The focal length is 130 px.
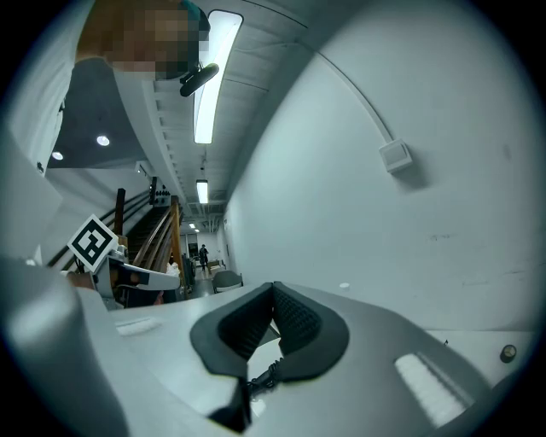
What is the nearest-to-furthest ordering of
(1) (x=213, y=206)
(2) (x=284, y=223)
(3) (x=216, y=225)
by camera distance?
(2) (x=284, y=223) < (1) (x=213, y=206) < (3) (x=216, y=225)

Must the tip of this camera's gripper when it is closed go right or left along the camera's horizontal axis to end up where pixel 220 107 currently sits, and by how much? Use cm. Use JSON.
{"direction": "left", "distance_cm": 56.6}

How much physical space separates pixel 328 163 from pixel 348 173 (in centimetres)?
12.1

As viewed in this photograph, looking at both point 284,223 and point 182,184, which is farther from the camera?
point 182,184

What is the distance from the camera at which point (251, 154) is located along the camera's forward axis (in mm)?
1493

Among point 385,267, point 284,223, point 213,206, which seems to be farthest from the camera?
point 213,206

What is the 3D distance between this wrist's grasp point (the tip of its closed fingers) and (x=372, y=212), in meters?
0.475

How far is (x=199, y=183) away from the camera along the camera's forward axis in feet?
6.939

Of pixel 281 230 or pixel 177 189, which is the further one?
pixel 177 189

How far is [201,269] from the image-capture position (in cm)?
423.4

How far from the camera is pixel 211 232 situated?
14.921 ft

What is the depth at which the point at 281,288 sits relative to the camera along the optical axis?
0.094m

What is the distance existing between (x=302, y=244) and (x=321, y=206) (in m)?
0.272

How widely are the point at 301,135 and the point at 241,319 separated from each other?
0.862 meters

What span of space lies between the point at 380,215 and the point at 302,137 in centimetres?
60.1

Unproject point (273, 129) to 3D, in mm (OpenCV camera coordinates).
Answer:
(11, -765, 977)

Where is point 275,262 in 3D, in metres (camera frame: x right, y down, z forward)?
(0.034, 0.387, 1.098)

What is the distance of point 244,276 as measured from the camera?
7.333ft

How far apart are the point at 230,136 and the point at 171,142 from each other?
2.882 feet

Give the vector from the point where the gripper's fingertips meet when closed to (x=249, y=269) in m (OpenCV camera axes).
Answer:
(-0.340, 0.729, 1.782)

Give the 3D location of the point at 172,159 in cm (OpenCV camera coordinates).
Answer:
(-165.5, -98.9, 172.5)

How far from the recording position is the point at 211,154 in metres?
1.885

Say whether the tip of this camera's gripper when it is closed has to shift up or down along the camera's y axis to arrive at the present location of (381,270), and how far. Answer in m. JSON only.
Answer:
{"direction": "down", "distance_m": 0.137}

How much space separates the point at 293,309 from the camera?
0.078 m

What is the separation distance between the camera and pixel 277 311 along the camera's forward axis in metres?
0.094

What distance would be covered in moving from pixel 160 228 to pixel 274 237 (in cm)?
187.6

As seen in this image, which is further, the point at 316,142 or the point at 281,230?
the point at 281,230
